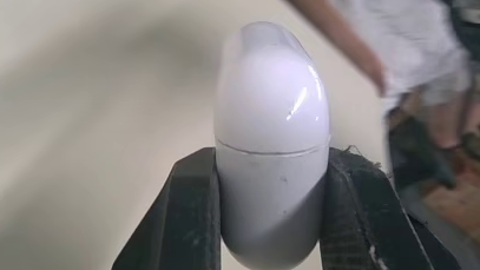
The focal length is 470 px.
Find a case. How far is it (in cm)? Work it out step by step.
Location: (271, 144)
Edges: (214, 149), (329, 145)
Size in pixels = √((329 − 214)² + (149 − 145)²) = 115 px
Actual size ≈ 2.0 cm
Depth = focal length × actual size / size in pixels = 470 × 2.0 / 115 = 8.2 cm
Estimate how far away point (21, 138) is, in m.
0.188
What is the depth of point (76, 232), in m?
0.175
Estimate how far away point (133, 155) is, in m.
0.222
